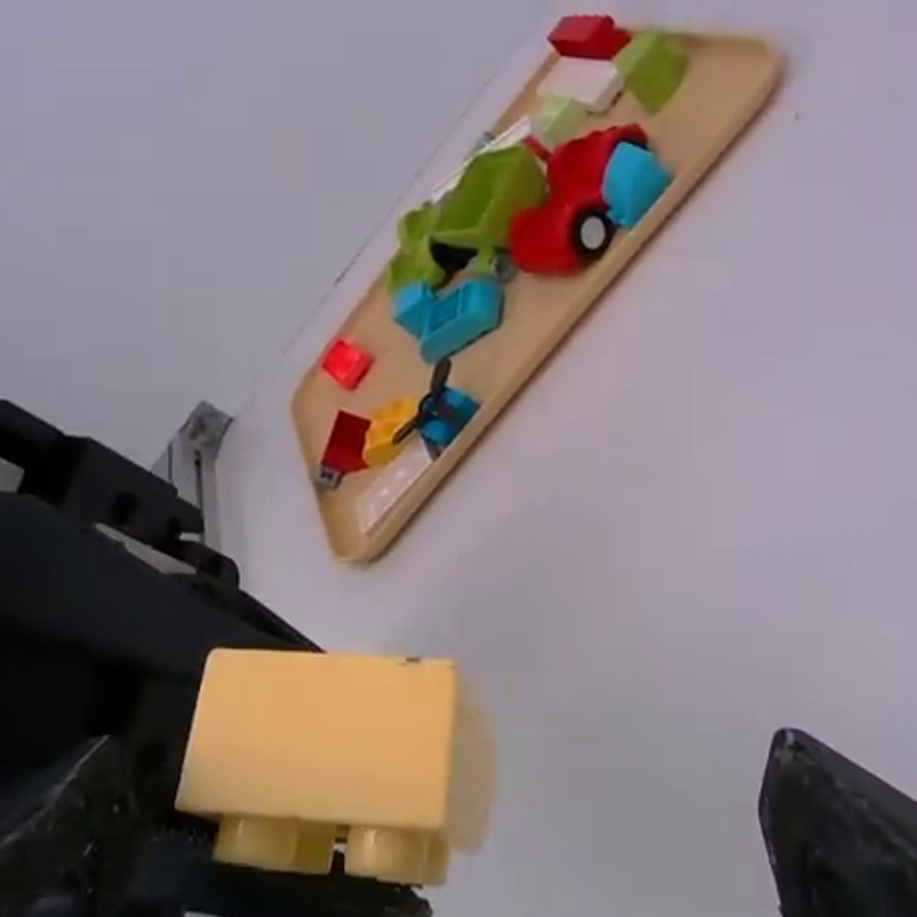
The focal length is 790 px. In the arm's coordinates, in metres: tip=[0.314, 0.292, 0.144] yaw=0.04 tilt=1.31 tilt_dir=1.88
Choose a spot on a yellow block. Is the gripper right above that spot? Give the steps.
Yellow block: at (325, 735)
Spot straight below the gripper: (448, 777)
Error right in the picture ≈ -0.005 m
Error up in the picture ≈ 0.001 m
Picture right, in the arm's axes = (cos(yaw), sin(yaw)) = (cos(0.04), sin(0.04)) = (0.999, 0.040)
Picture up, in the arm's axes = (-sin(yaw), cos(yaw)) = (-0.040, 0.999)
Move = error right × picture right + error up × picture up = -0.005 × (0.999, 0.040) + 0.001 × (-0.040, 0.999) = (-0.005, 0.001) m
Target = tip + move = (0.314, 0.292) + (-0.005, 0.001) = (0.309, 0.293) m
Length of the move = √((-0.005)² + 0.001²) = 0.005 m
Lined up (within 0.02 m)? 0.005 < 0.02, so yes
